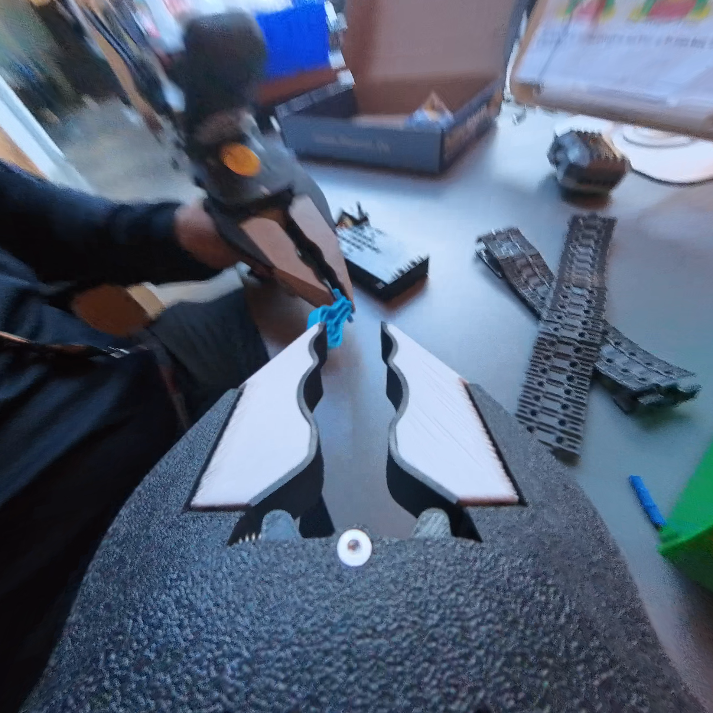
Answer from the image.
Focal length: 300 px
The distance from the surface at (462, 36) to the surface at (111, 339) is 27.8 inches.
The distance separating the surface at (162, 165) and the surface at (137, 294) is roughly 115.0 inches.
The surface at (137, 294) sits 37.3 inches from the camera.
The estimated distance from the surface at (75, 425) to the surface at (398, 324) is 11.0 inches.
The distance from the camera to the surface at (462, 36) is 19.7 inches.
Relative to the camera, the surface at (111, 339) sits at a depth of 13.2 inches.
